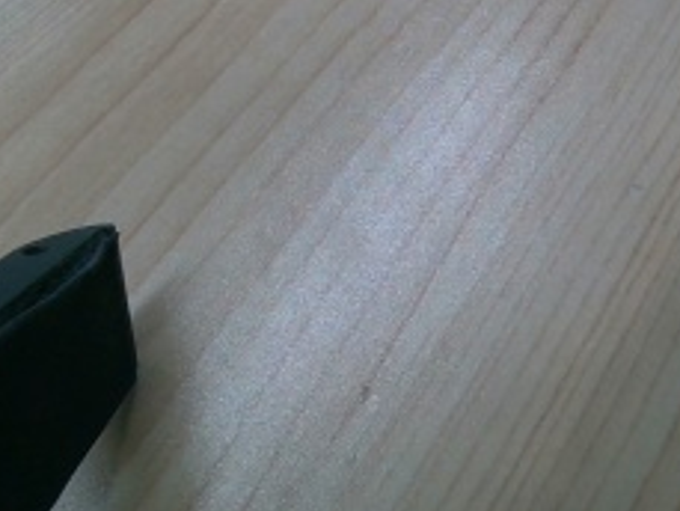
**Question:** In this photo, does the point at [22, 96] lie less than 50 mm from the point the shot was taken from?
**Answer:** no

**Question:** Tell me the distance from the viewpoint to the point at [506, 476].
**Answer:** about 90 mm

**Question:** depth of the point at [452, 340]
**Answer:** about 99 mm

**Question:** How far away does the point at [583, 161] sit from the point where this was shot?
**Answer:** about 109 mm

